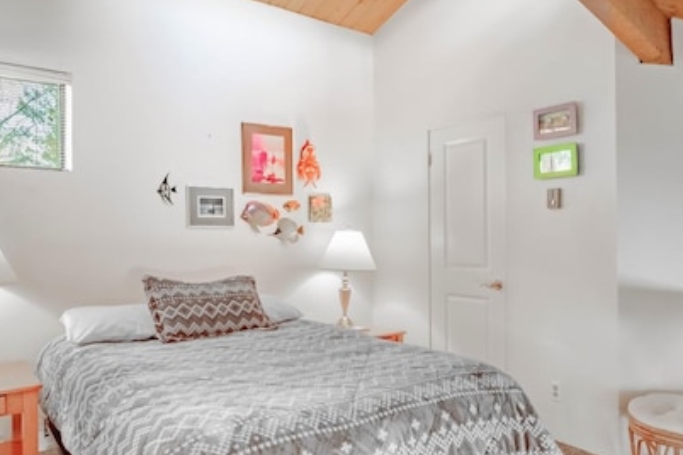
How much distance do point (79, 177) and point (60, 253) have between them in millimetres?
463

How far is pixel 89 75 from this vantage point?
3261 millimetres

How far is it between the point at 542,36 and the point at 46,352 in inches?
131

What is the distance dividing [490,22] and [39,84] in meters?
2.81

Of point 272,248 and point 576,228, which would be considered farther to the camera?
point 272,248

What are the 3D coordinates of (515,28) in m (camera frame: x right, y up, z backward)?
(1.09, 1.24, -3.43)

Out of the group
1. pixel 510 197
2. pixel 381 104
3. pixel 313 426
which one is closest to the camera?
pixel 313 426

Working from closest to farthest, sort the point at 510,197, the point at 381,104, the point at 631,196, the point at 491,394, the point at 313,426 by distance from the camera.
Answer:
the point at 313,426, the point at 491,394, the point at 631,196, the point at 510,197, the point at 381,104

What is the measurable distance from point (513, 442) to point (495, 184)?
1.94 meters

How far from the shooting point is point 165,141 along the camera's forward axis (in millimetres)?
3495

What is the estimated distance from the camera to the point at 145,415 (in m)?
1.60

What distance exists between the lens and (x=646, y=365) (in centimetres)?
281

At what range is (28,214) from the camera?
301 cm

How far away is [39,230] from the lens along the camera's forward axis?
304cm

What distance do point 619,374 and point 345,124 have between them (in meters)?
2.68

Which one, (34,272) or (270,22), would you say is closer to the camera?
(34,272)

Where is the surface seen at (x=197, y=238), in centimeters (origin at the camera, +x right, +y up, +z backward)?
(-96, -8, -359)

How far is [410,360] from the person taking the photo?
7.04ft

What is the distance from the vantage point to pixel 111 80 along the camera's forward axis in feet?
10.9

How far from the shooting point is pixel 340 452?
1.53 m

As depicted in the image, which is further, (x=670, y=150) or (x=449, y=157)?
(x=449, y=157)

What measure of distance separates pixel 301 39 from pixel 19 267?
2.52m

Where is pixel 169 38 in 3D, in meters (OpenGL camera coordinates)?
(-1.12, 1.22, -3.56)
